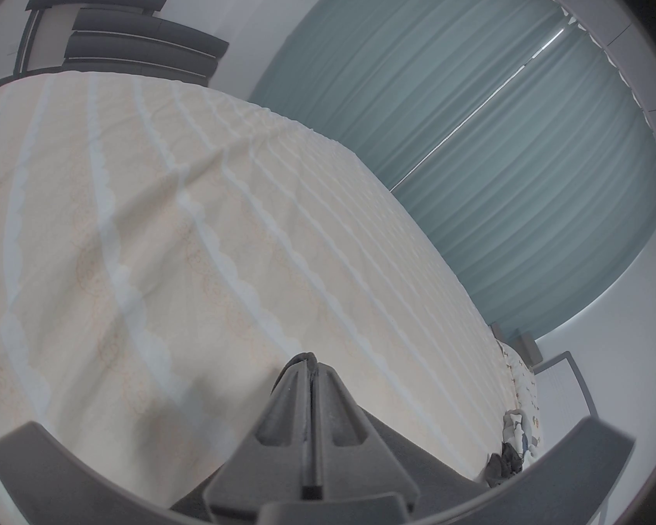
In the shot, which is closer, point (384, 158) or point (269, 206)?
point (269, 206)

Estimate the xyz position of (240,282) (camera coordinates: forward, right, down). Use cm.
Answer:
(14.8, -6.8, 1.6)

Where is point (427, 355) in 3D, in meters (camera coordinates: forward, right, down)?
(0.289, 0.161, 0.147)

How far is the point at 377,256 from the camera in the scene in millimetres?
370

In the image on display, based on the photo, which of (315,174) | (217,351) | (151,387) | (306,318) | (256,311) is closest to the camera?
(151,387)

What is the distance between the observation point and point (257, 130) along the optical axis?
1.195ft

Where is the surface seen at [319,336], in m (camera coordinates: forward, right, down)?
(0.172, -0.007, 0.065)

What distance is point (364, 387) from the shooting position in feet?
0.563

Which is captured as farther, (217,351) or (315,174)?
(315,174)

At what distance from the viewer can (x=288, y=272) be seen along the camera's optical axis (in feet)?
0.629

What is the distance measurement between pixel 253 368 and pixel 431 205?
1.487m

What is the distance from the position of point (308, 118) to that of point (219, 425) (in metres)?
1.882

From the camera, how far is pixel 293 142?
0.467m

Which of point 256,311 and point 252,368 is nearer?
point 252,368

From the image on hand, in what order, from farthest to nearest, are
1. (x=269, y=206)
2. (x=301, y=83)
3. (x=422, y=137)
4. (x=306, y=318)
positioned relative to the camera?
1. (x=301, y=83)
2. (x=422, y=137)
3. (x=269, y=206)
4. (x=306, y=318)

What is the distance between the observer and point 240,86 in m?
1.408

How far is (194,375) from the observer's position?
9.1cm

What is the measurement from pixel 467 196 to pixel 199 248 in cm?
153.5

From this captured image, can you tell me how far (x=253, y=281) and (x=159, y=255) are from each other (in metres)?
0.075

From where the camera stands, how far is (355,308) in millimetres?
231

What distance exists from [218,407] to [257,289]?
9.1 cm

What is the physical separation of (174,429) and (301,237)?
21.3 cm

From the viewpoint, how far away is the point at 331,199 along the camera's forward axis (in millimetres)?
383
